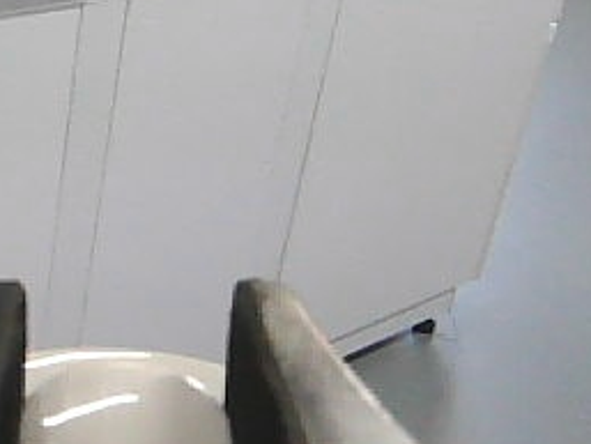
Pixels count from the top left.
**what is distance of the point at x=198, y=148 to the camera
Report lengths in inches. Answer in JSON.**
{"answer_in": 54.2}

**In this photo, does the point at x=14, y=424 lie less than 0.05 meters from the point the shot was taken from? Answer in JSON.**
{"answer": false}

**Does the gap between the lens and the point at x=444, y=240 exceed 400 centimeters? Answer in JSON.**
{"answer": false}

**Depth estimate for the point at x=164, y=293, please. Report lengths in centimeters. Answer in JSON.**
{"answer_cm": 147.2}

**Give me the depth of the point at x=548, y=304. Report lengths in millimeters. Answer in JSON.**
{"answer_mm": 2211}

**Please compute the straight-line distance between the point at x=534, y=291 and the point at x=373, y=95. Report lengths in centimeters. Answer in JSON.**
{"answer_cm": 80.3}

